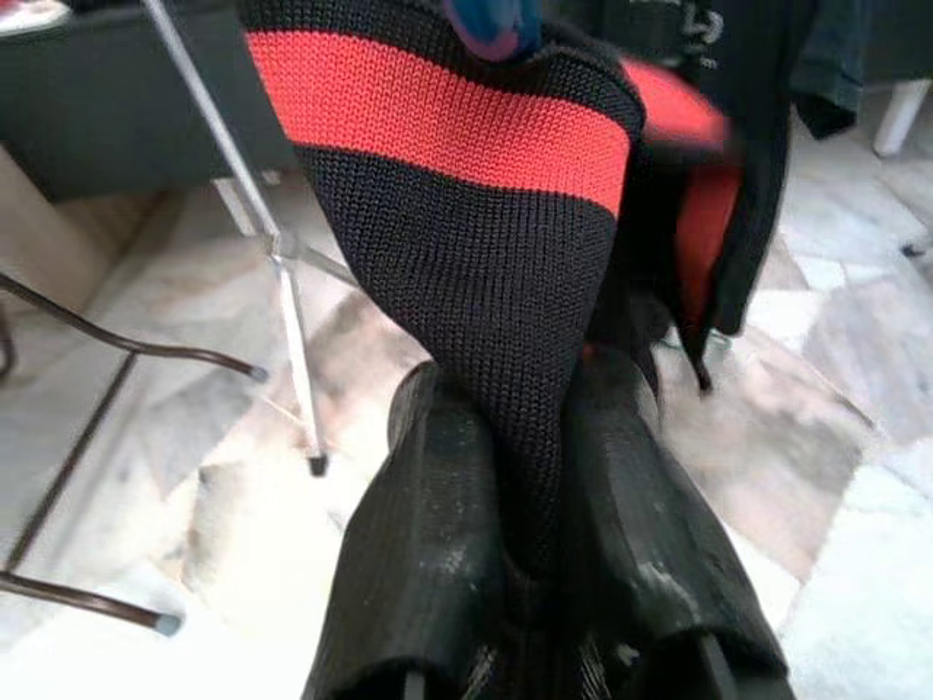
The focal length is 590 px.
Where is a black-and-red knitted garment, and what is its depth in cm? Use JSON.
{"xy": [468, 178], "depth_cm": 7.3}
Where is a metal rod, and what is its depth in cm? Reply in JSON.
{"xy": [15, 584], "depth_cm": 76.2}
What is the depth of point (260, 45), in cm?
7.0
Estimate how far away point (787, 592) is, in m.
0.745
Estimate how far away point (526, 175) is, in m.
0.073
